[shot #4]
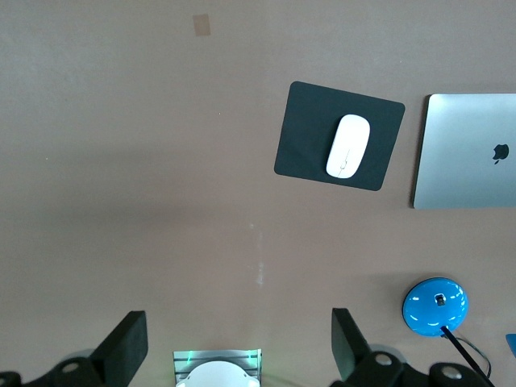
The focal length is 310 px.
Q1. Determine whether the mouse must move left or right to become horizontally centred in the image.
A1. Left

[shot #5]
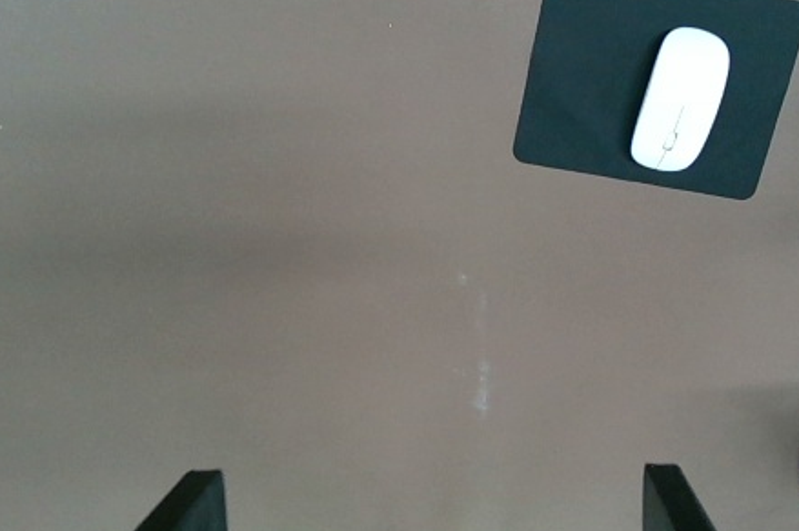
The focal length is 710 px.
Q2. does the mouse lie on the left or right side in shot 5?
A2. Right

